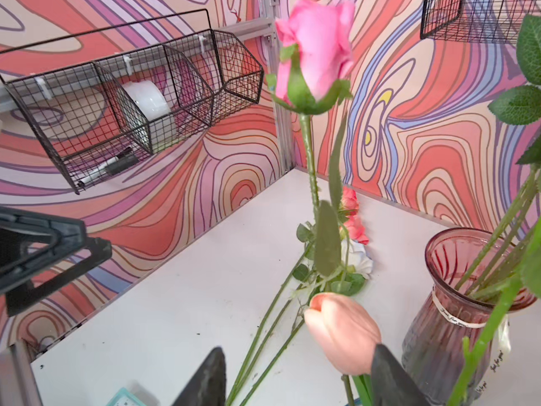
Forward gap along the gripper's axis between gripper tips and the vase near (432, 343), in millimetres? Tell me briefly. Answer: Roughly 163 millimeters.
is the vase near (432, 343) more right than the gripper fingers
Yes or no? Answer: Yes.
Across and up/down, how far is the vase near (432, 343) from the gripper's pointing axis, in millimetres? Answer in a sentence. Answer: It's 167 millimeters right and 204 millimeters down.
